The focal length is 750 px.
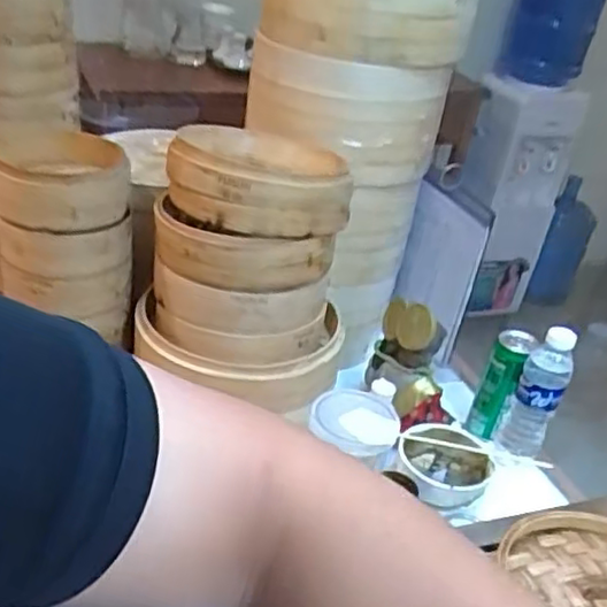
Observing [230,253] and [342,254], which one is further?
[342,254]

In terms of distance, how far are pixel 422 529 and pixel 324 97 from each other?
0.648 meters

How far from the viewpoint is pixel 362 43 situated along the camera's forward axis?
0.855 metres

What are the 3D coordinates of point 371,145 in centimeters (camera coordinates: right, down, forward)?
(7.7, -18.0, 91.5)

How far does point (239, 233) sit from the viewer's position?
761mm

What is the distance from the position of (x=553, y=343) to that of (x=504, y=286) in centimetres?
190.7

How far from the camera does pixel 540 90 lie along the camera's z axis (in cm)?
247.8

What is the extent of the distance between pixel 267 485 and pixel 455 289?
0.801 meters

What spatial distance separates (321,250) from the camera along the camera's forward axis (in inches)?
31.60

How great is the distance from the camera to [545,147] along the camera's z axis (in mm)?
2589

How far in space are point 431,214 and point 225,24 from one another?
1.159 m

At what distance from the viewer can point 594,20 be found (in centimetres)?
226.2

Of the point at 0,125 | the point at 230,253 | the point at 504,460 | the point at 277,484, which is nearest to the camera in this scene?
the point at 277,484

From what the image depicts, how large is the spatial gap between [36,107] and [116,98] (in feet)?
3.393

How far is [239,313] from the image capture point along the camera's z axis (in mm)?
812

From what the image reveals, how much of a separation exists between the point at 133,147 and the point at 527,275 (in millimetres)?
1980

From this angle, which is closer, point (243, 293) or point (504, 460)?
point (243, 293)

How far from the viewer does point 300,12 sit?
0.901 meters

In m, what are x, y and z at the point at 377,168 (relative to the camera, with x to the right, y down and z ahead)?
(0.086, -0.156, 0.928)

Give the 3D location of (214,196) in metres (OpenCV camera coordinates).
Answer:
(-0.089, -0.103, 0.749)

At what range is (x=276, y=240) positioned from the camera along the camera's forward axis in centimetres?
76.8

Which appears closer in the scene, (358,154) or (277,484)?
(277,484)

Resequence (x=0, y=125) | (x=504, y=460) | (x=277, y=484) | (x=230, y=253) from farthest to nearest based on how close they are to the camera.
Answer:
(x=504, y=460)
(x=0, y=125)
(x=230, y=253)
(x=277, y=484)
